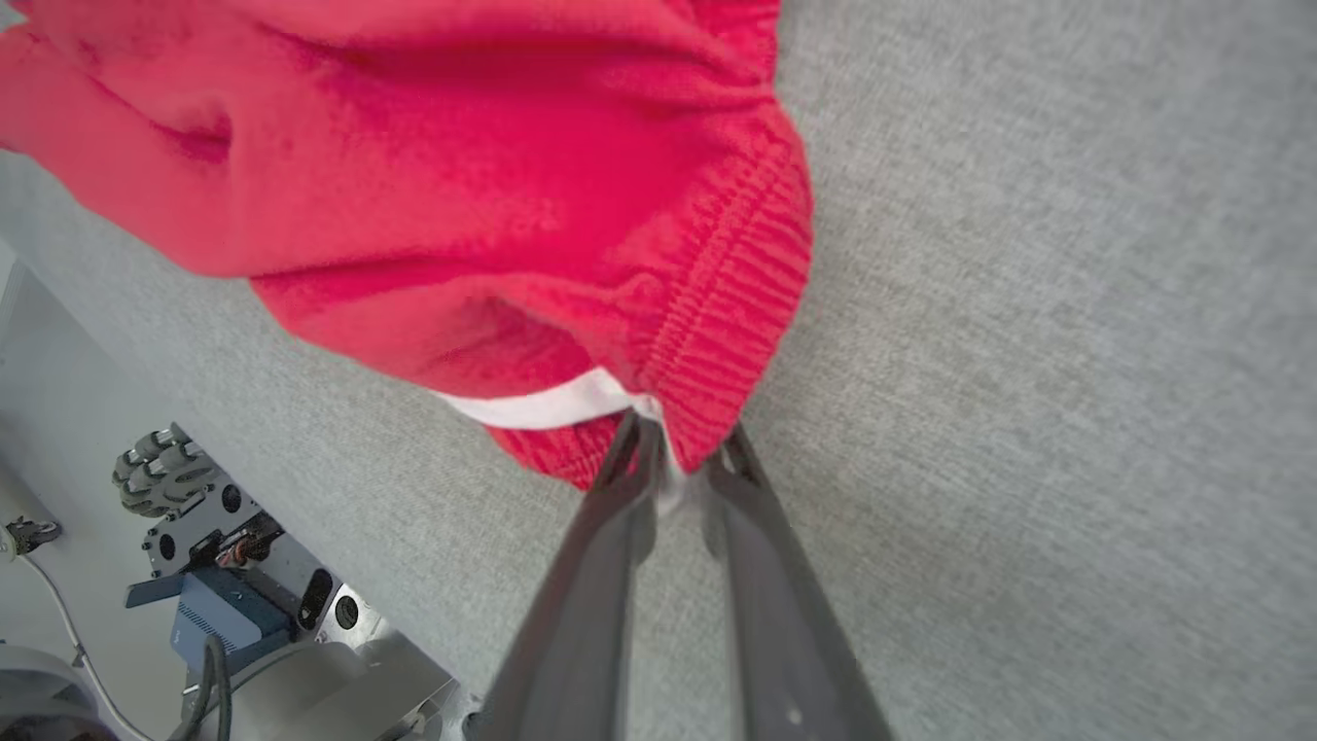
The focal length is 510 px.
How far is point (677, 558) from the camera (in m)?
0.11
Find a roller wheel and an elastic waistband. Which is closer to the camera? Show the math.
Roller wheel: at (165, 475), depth ≈ 35.5 cm
Elastic waistband: at (741, 288), depth ≈ 9.2 cm
Depths: 9.2 < 35.5
Closer: elastic waistband
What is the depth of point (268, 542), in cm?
37.8
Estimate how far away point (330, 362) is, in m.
0.14
